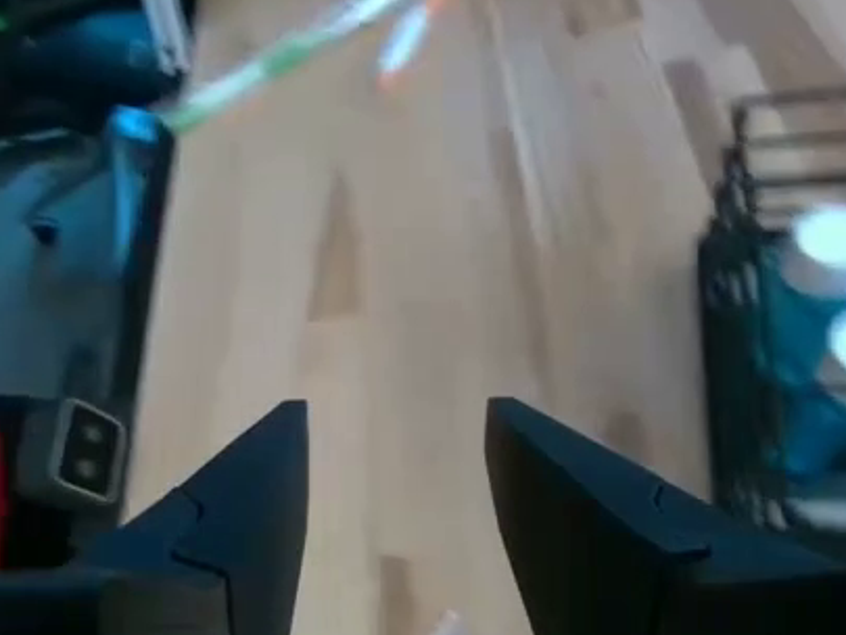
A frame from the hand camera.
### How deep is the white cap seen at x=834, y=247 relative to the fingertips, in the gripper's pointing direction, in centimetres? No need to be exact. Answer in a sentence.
Moving straight along its axis, the tool tip reaches the level of the white cap seen at x=834, y=247 after 10 centimetres.

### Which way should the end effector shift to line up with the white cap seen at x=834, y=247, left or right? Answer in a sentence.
With the gripper as reference, the white cap seen at x=834, y=247 sits to the right.

